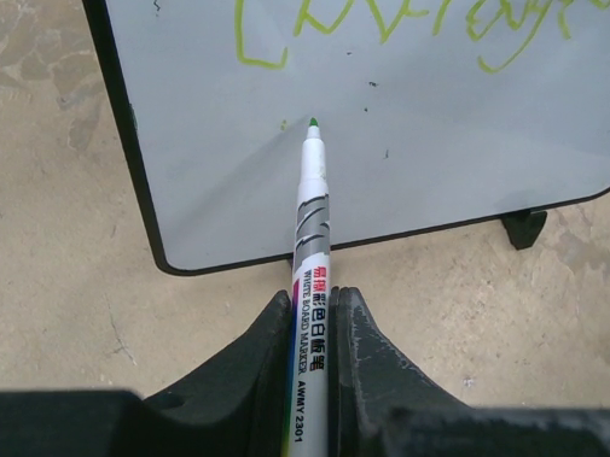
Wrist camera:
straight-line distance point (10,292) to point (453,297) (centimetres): 25.2
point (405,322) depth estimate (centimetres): 31.7
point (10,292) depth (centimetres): 28.5
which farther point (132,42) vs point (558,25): point (558,25)
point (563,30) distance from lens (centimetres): 18.6
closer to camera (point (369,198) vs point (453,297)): point (369,198)
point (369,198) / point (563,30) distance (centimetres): 11.5
